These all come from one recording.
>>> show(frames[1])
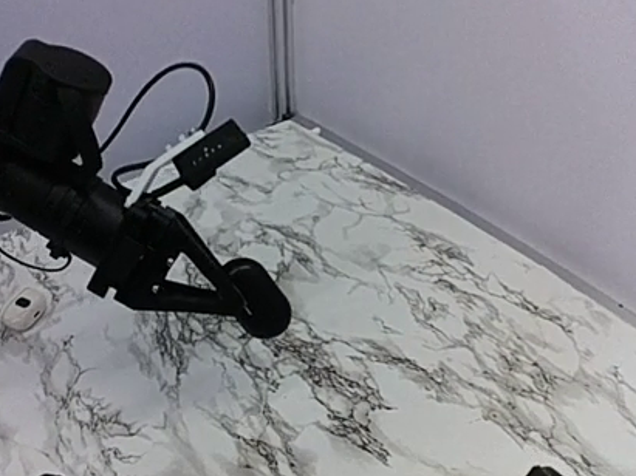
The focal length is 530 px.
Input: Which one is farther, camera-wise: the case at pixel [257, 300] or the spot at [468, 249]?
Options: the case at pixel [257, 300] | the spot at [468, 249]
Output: the spot at [468, 249]
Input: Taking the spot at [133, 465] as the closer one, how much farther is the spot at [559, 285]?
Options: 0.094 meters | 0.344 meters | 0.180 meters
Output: 0.180 meters
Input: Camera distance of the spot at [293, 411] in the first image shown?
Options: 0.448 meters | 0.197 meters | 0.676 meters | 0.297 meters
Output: 0.448 meters
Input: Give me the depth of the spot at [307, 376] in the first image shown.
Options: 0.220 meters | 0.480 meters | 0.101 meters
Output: 0.480 meters
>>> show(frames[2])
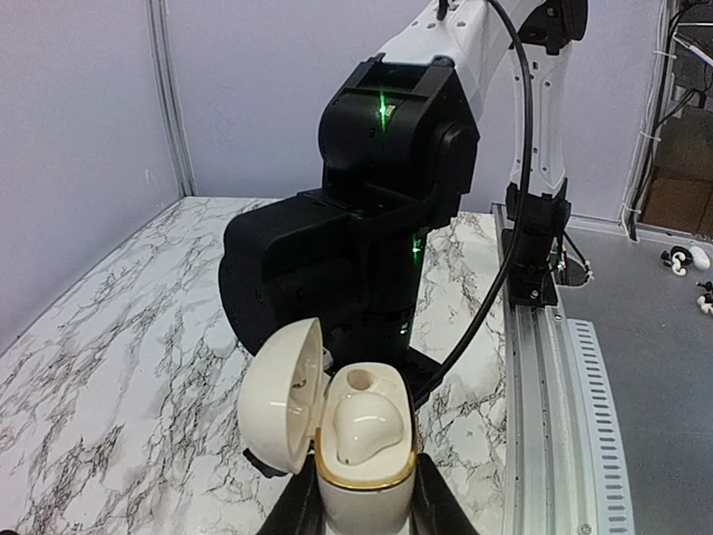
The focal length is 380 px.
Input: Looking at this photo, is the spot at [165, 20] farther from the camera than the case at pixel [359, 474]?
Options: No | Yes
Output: Yes
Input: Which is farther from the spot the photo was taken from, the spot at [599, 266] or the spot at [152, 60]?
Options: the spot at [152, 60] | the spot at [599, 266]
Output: the spot at [152, 60]
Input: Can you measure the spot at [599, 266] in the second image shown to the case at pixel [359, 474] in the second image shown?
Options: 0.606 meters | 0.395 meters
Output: 0.606 meters
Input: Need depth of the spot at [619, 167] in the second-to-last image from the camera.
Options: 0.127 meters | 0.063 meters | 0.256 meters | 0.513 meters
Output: 0.513 meters
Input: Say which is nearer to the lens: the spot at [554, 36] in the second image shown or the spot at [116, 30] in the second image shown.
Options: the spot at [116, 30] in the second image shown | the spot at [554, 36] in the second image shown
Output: the spot at [554, 36] in the second image shown
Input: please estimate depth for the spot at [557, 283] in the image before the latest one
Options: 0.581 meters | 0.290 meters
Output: 0.581 meters
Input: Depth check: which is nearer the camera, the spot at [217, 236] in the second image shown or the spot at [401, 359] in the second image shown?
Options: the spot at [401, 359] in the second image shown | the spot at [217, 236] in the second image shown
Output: the spot at [401, 359] in the second image shown
